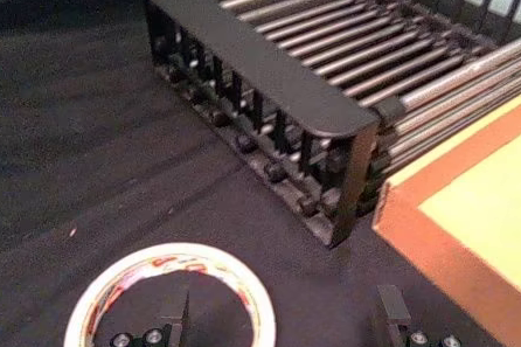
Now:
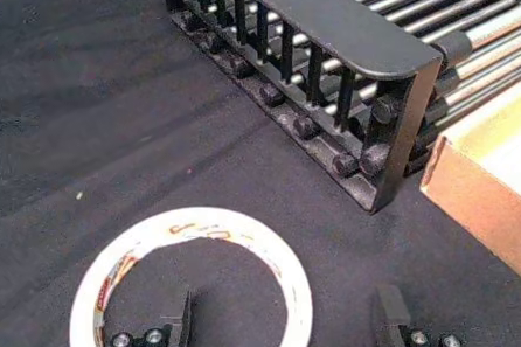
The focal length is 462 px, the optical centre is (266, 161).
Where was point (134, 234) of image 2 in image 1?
[122, 266]
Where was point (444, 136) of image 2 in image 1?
[388, 182]
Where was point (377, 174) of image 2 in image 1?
[333, 215]
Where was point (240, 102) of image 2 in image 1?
[217, 148]
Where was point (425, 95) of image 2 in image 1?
[368, 149]
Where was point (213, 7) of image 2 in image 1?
[194, 62]
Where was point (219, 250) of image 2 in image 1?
[196, 281]
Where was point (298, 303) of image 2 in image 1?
[263, 327]
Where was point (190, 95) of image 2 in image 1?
[173, 141]
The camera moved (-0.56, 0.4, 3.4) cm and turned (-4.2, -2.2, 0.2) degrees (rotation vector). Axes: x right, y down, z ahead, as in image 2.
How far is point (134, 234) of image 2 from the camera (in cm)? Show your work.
Same point in image 1: (122, 266)
Lens distortion: small
With the camera's turn undone = (122, 266) rotated by (4.2, 2.2, -0.2) degrees = (143, 230)
Shift in x = 143 − 134 = 9 px, too small to triangulate
Estimated depth ≈ 20.3 cm
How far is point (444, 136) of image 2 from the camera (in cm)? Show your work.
Same point in image 1: (388, 182)
Lens distortion: small
With the camera's turn undone = (388, 182) rotated by (4.2, 2.2, -0.2) degrees = (407, 148)
Shift in x = 407 − 444 = -37 px
Pixels from centre = 407 − 266 = 141 px
Depth = (focal length × move right − pixels from centre × move ahead) / shift = (462 × (-0.56) − 141 × 3.4) / (-37) = (-258.72 − 479.4) / (-37) = -738.12 / (-37) = 19.9 cm
